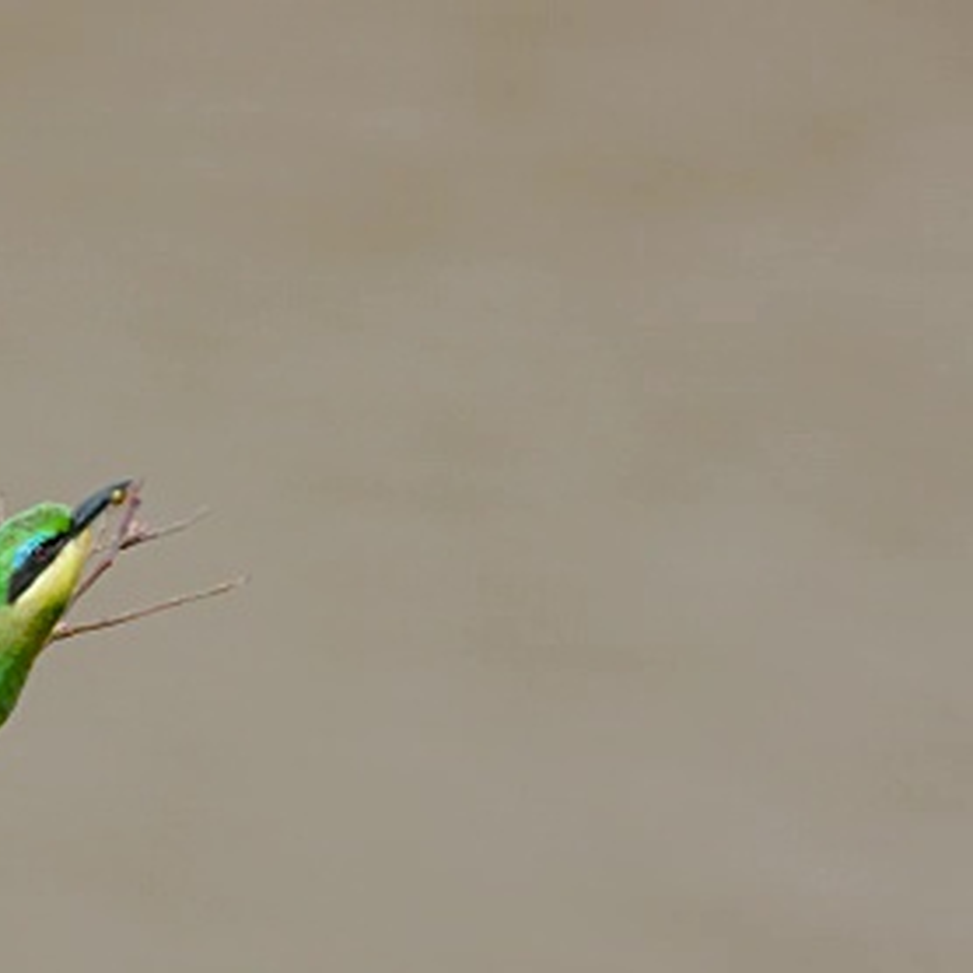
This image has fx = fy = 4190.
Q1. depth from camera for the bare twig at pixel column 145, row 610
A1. Looks like 108.6 cm.

